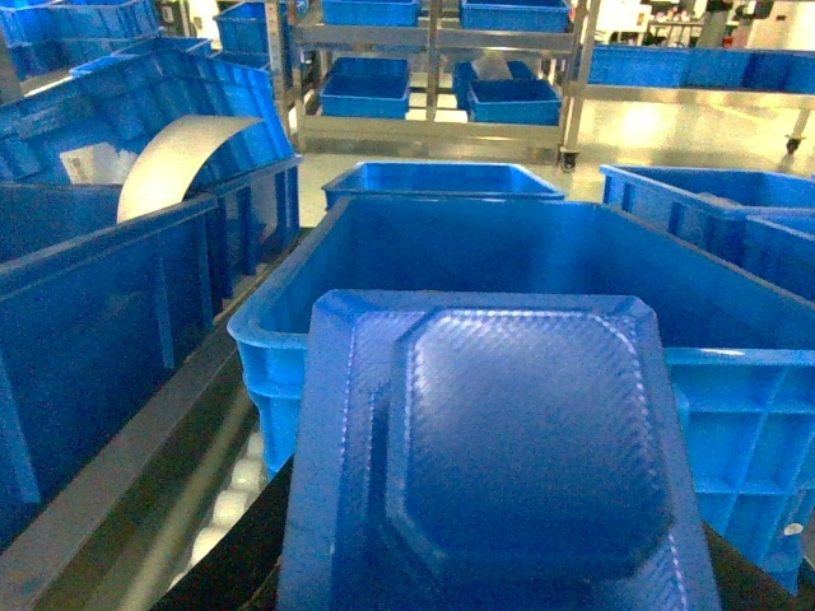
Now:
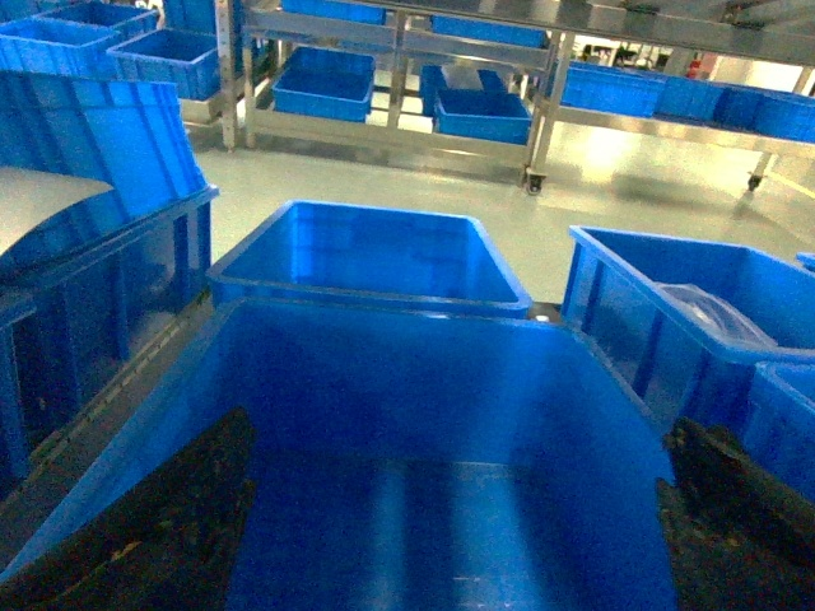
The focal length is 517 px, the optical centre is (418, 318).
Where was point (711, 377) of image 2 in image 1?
[717, 236]
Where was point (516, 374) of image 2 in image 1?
[560, 242]
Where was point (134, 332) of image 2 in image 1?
[257, 257]
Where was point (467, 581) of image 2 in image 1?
hidden
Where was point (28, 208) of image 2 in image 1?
[215, 133]
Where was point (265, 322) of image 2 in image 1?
[371, 212]
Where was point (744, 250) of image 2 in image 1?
[759, 174]
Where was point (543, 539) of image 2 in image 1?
hidden
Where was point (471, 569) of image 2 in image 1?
hidden
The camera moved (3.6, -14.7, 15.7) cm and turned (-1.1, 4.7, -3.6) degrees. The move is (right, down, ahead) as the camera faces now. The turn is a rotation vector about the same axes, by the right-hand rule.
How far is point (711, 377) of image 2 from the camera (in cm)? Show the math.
Match in image 1: (717, 236)
Lens distortion: small
With the camera's turn undone = (717, 236) rotated by (1.1, -4.7, 3.6) degrees = (668, 246)
Shift in y = 246 - 377 = -131 px
Pixels from centre = 246 - 318 = -72 px
Depth = (focal length × move down - pixels from centre × move ahead) / shift = (517 × (-14.7) - (-72) × 15.7) / (-131) = (-7599.9 - (-1130.4)) / (-131) = -6469.5 / (-131) = 49.4 cm
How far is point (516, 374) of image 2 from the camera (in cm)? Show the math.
Match in image 1: (560, 242)
Lens distortion: small
With the camera's turn undone = (560, 242) rotated by (1.1, -4.7, 3.6) degrees = (520, 241)
Shift in y = 241 - 374 = -133 px
Pixels from centre = 241 - 318 = -77 px
Depth = (focal length × move down - pixels from centre × move ahead) / shift = (517 × (-14.7) - (-77) × 15.7) / (-133) = (-7599.9 - (-1208.9)) / (-133) = -6391 / (-133) = 48.1 cm
